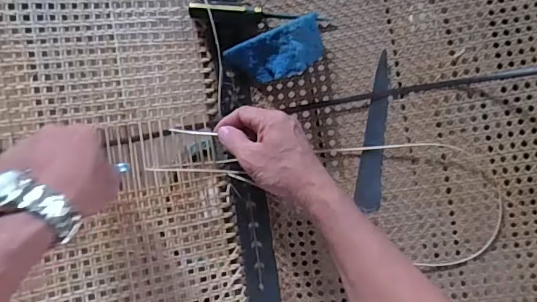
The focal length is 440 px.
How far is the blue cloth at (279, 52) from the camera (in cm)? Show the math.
Edges: (224, 63), (318, 21)
True size ≈ 11.4 cm
Size in the image = √((318 − 224)² + (63 − 21)²) = 103 px
Distance = focal length × true size ÷ size in the image = 440 × 11.4 ÷ 103 = 48.7 cm
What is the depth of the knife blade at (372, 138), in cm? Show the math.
Edges: (381, 53), (369, 213)
True size ≈ 18.5 cm
Size in the image = √((381 − 369)² + (213 − 53)²) = 160 px
Distance = focal length × true size ÷ size in the image = 440 × 18.5 ÷ 160 = 50.9 cm
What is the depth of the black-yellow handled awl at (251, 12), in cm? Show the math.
Edges: (188, 10), (301, 16)
True size ≈ 13.2 cm
Size in the image = √((301 − 188)² + (16 − 10)²) = 113 px
Distance = focal length × true size ÷ size in the image = 440 × 13.2 ÷ 113 = 51.4 cm
